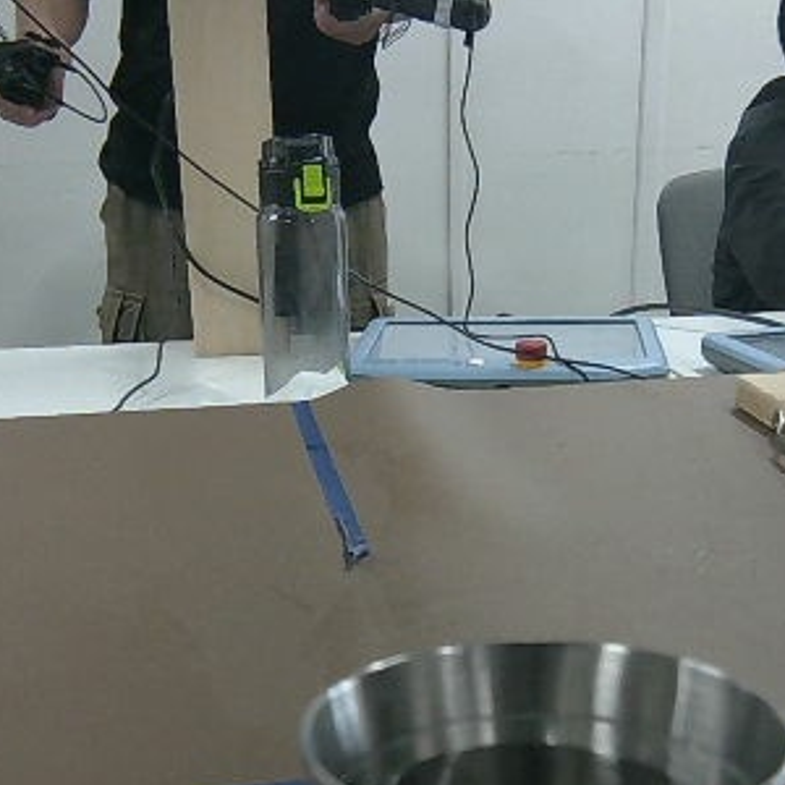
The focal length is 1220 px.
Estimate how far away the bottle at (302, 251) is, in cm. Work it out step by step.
Physical span ≈ 17.5 cm
Opposite edges: (298, 137), (307, 373)
Span in the image = √((307 - 298)² + (373 - 137)²) = 236 px
Depth = focal length · physical span / span in the image = 1220 · 17.5 / 236 = 90.5 cm
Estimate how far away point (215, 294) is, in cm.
126.8
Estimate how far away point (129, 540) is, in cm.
49.4
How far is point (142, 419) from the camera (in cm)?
66.4
